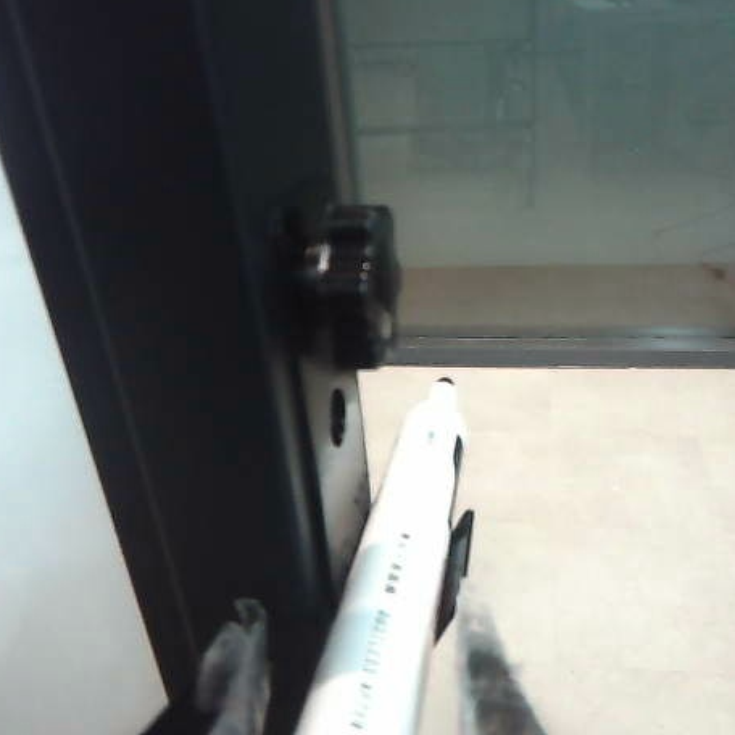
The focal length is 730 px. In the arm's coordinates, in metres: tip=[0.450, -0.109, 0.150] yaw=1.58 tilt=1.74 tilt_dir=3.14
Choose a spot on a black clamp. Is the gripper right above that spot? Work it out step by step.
Black clamp: at (342, 276)
Where the gripper would land: (360, 642)
Gap right in the image ≈ 0.000 m
Gap up in the image ≈ 0.011 m
Image right, in the arm's axes = (cos(yaw), sin(yaw)) = (cos(1.58), sin(1.58)) = (-0.009, 1.000)
Image up, in the arm's axes = (-sin(yaw), cos(yaw)) = (-1.000, -0.009)
Move = gap right * image right + gap up * image up = 0.000 * (-0.009, 1.000) + 0.011 * (-1.000, -0.009) = (-0.011, 0.000) m
New position = tip + move = (0.450, -0.109) + (-0.011, 0.000) = (0.439, -0.109) m
Length of the move = sqrt((-0.011)^2 + 0.000^2) = 0.011 m
Lined up (within 0.02 m)? 0.011 < 0.02, so yes
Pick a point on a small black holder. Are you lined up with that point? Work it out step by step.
Small black holder: at (456, 561)
Where the gripper would land: (360, 642)
Gap right in the image ≈ 0.013 m
Gap up in the image ≈ 0.022 m
Image right, in the arm's axes = (cos(yaw), sin(yaw)) = (cos(1.58), sin(1.58)) = (-0.009, 1.000)
Image up, in the arm's axes = (-sin(yaw), cos(yaw)) = (-1.000, -0.009)
Move = gap right * image right + gap up * image up = 0.013 * (-0.009, 1.000) + 0.022 * (-1.000, -0.009) = (-0.022, 0.013) m
New position = tip + move = (0.450, -0.109) + (-0.022, 0.013) = (0.428, -0.096) m
Length of the move = sqrt((-0.022)^2 + 0.013^2) = 0.026 m
Lined up (within 0.02 m)? 0.026 >= 0.02, so no
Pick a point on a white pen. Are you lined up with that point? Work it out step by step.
White pen: at (394, 558)
Where the gripper would land: (360, 642)
Gap right in the image ≈ 0.003 m
Gap up in the image ≈ 0.016 m
Image right, in the arm's axes = (cos(yaw), sin(yaw)) = (cos(1.58), sin(1.58)) = (-0.009, 1.000)
Image up, in the arm's axes = (-sin(yaw), cos(yaw)) = (-1.000, -0.009)
Move = gap right * image right + gap up * image up = 0.003 * (-0.009, 1.000) + 0.016 * (-1.000, -0.009) = (-0.016, 0.003) m
New position = tip + move = (0.450, -0.109) + (-0.016, 0.003) = (0.434, -0.106) m
Length of the move = sqrt((-0.016)^2 + 0.003^2) = 0.016 m
Lined up (within 0.02 m)? 0.016 < 0.02, so yes
